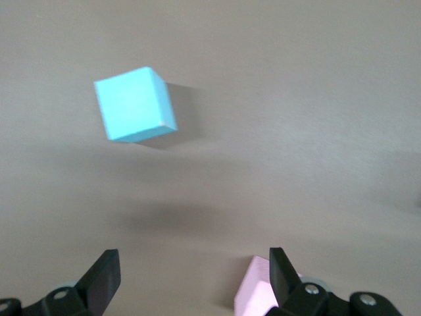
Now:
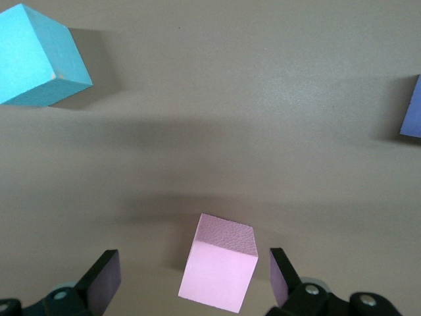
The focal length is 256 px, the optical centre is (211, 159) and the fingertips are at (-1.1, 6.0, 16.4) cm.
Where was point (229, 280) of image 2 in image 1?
out of view
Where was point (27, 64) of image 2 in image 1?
[142, 111]
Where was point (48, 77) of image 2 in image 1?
[155, 123]
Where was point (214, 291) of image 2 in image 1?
out of view
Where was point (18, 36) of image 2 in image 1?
[140, 90]
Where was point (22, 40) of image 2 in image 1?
[142, 93]
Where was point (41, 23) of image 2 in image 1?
[156, 81]
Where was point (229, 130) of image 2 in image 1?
[290, 182]
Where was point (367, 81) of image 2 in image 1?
[414, 157]
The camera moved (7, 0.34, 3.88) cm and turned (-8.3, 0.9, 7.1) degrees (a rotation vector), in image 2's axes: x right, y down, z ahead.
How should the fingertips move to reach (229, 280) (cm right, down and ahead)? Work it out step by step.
In image 1: out of view, so can't triangulate
Depth ≈ 23.3 cm
Right of the camera ≈ 1.6 cm
Down from the camera ≈ 11.2 cm
Offset = (right, down, depth) - fingertips = (1.6, 11.2, 23.3) - (-1.1, 6.0, 16.4) = (2.7, 5.2, 6.9) cm
Would the fingertips close on that exact spot? no
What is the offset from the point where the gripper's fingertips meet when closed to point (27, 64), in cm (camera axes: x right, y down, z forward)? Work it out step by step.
In image 1: (142, 111)
Lens distortion: small
Without the rotation = (142, 111) rotated by (8.3, -0.9, -7.1) degrees = (127, 81)
Disparity in x = 127 - 27 = 100 px
Pixels from centre = 127 - 211 = -84 px
Depth = (focal length * move right - pixels from centre * move ahead) / disparity = (256 * 7 - (-84) * 3.88) / 100 = (1792 - (-325.92)) / 100 = 2117.92 / 100 = 21.2 cm
Right of the camera ≈ -15.5 cm
Down from the camera ≈ -8.0 cm
Offset = (right, down, depth) - fingertips = (-15.5, -8.0, 21.2) - (-1.1, 6.0, 16.4) = (-14.4, -14.0, 4.8) cm
Would the fingertips close on that exact spot? no
